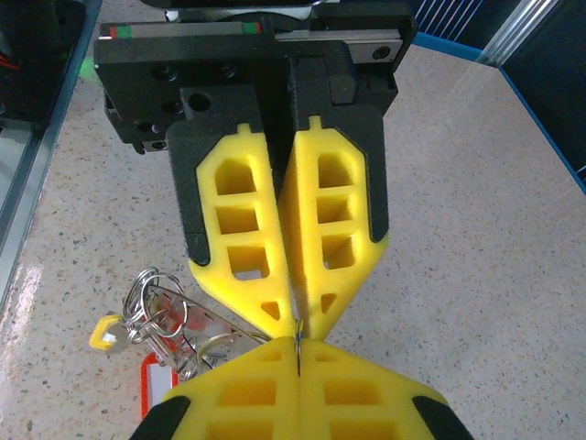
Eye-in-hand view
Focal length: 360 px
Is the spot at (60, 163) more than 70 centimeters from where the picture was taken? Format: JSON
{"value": false}

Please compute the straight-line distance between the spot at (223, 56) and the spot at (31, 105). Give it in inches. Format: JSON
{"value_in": 11.9}

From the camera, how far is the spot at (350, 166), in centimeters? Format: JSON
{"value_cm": 10.3}

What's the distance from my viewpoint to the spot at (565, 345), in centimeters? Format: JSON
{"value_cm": 36.6}

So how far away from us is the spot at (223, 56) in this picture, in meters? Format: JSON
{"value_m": 0.097}

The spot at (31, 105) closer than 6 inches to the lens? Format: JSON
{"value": false}

